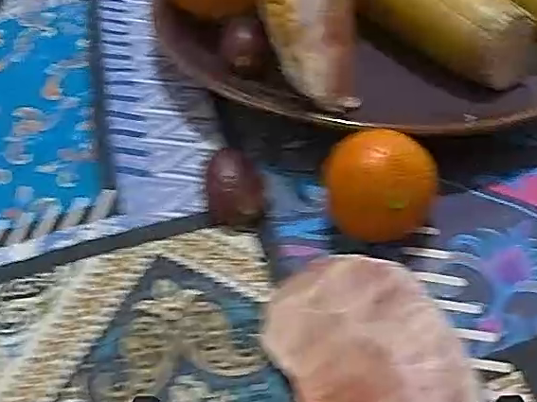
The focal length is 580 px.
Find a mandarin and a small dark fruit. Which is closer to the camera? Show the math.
Mandarin: at (382, 182), depth ≈ 15.9 cm
Small dark fruit: at (246, 43), depth ≈ 19.8 cm
Comparison: 15.9 < 19.8
Closer to the camera: mandarin
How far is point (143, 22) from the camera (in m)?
0.240
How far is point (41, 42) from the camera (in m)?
0.231
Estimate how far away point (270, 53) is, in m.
0.206
